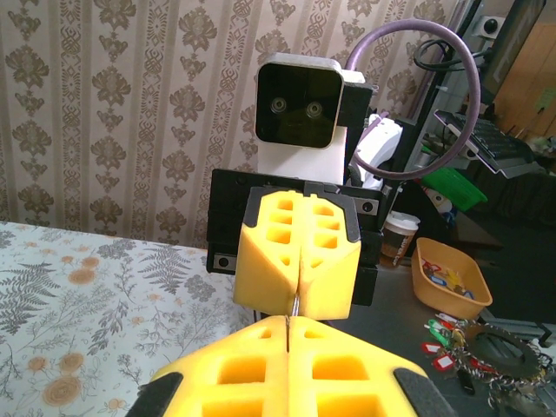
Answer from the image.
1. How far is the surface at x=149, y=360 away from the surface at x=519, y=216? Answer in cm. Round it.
438 cm
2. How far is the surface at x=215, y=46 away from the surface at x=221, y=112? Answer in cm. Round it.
12 cm
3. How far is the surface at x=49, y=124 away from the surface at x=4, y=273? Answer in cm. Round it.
29 cm
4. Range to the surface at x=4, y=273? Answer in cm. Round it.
55 cm
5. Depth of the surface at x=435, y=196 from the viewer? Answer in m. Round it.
1.36 m
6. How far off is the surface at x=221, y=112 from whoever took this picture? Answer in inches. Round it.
27 in
